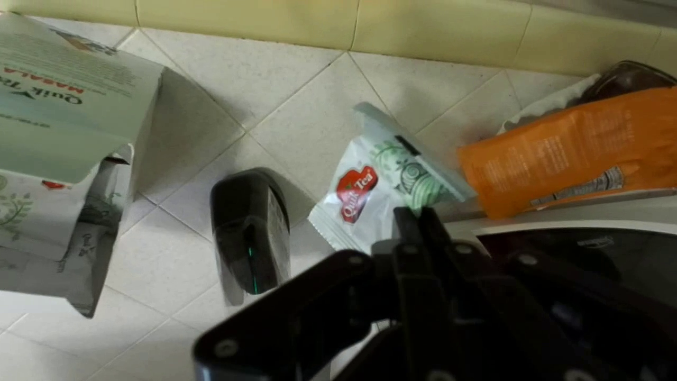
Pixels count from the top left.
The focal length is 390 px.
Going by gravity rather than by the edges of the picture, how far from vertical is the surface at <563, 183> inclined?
73°.
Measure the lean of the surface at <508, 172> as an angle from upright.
62°.
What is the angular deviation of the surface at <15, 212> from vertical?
70°.
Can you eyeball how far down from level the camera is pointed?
53°.
